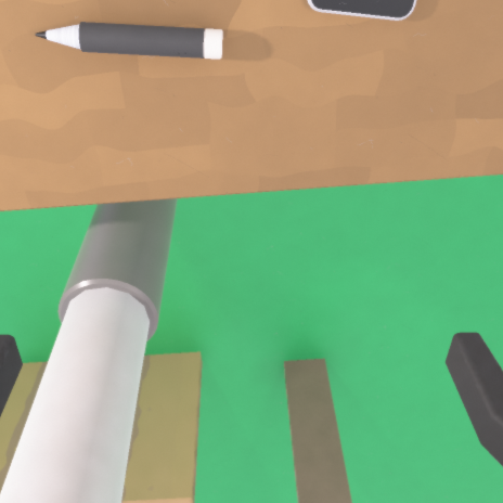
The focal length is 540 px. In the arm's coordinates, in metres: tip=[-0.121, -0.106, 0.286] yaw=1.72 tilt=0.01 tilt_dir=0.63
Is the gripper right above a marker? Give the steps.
Marker: at (139, 39)
Where the gripper would land: (231, 32)
Gap right in the image ≈ -0.060 m
Gap up in the image ≈ 0.000 m
Image right, in the arm's axes = (cos(yaw), sin(yaw)) = (cos(1.72), sin(1.72)) = (-0.149, 0.989)
Image up, in the arm's axes = (-sin(yaw), cos(yaw)) = (-0.989, -0.149)
Move = gap right × image right + gap up × image up = -0.060 × (-0.149, 0.989) + 0.000 × (-0.989, -0.149) = (0.009, -0.059) m
Goal = tip + move = (-0.121, -0.106) + (0.009, -0.059) = (-0.112, -0.165) m
Distance to move = √(0.009² + (-0.059)²) = 0.060 m
Lined up (within 0.02 m)? 0.060 ≥ 0.02, so no
